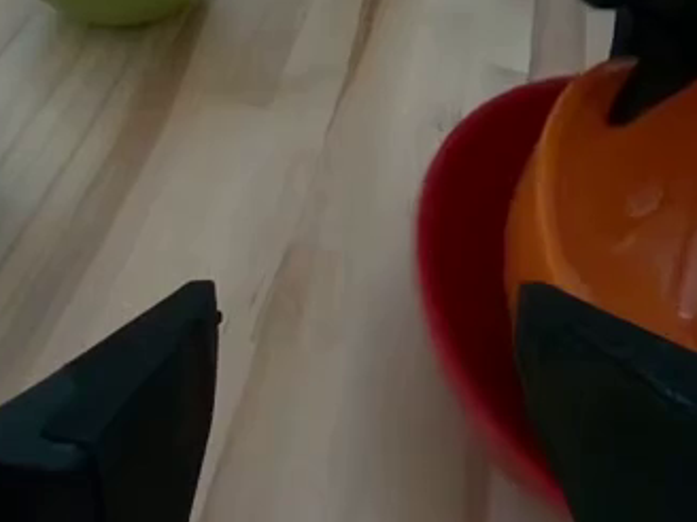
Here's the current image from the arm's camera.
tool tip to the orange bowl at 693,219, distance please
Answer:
Straight-line range from the fingertips to the orange bowl at 693,219: 333 millimeters.
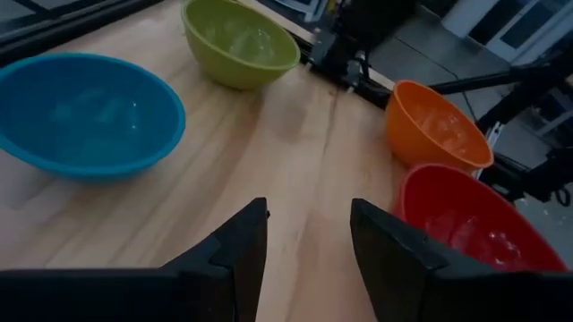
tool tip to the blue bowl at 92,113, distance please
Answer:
Straight-line range from the fingertips to the blue bowl at 92,113: 302 millimeters.
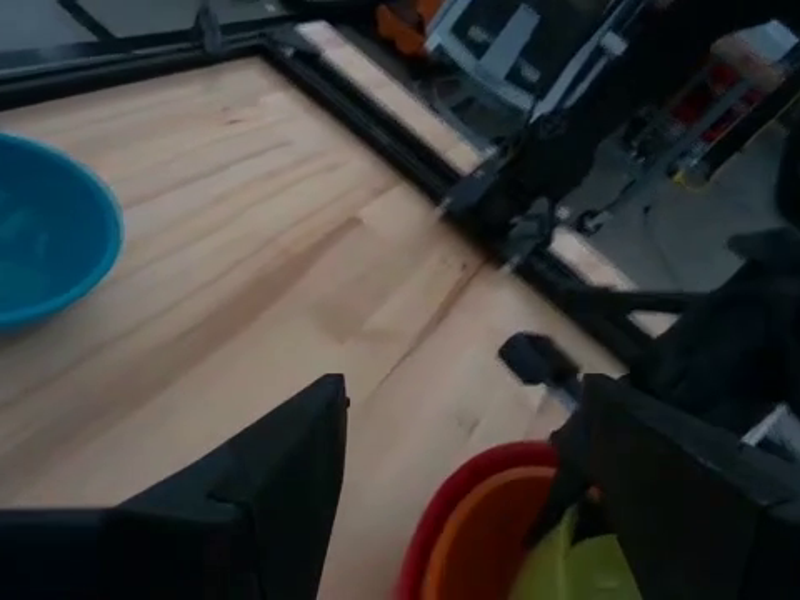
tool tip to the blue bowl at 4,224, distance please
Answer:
Straight-line range from the fingertips to the blue bowl at 4,224: 394 millimeters.
